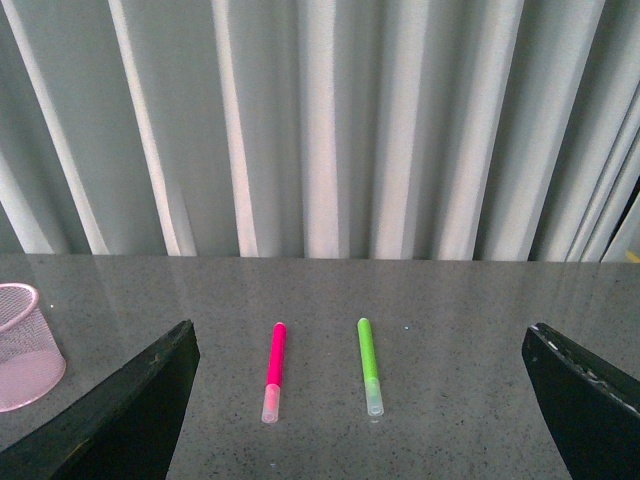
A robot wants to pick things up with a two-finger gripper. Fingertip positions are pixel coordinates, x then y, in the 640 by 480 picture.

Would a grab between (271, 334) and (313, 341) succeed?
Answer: No

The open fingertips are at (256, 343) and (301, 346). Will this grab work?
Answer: Yes

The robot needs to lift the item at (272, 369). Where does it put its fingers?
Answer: [[260, 367], [292, 367]]

